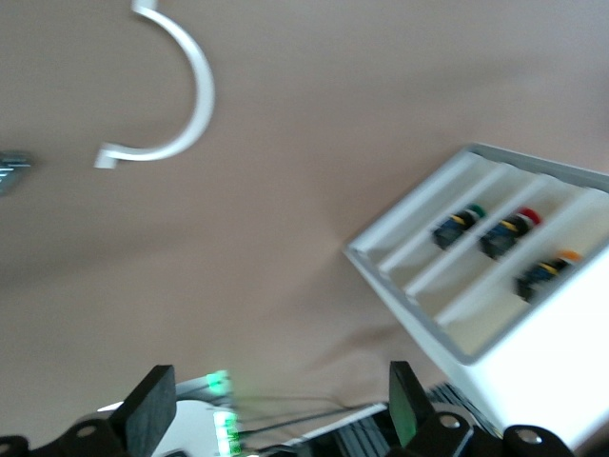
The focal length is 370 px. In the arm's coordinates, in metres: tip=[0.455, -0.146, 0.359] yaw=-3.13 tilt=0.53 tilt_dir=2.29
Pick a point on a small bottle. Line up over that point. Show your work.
Small bottle: pixel (544, 272)
Spot straight below the gripper: (195, 158)
Error right in the picture ≈ 0.359 m
Error up in the picture ≈ -0.118 m
Picture right, in the arm's axes = (cos(yaw), sin(yaw)) = (cos(-3.13), sin(-3.13)) = (-1.000, -0.012)
Picture up, in the arm's axes = (-sin(yaw), cos(yaw)) = (0.012, -1.000)
Move = error right · picture right + error up · picture up = 0.359 · (-1.000, -0.012) + (-0.118) · (0.012, -1.000) = (-0.360, 0.114) m
New position = tip + move = (0.455, -0.146) + (-0.360, 0.114) = (0.095, -0.032) m
Length of the move = √((-0.360)² + 0.114²) = 0.378 m
Lined up before moving (within 0.02 m)? 0.378 ≥ 0.02, so no
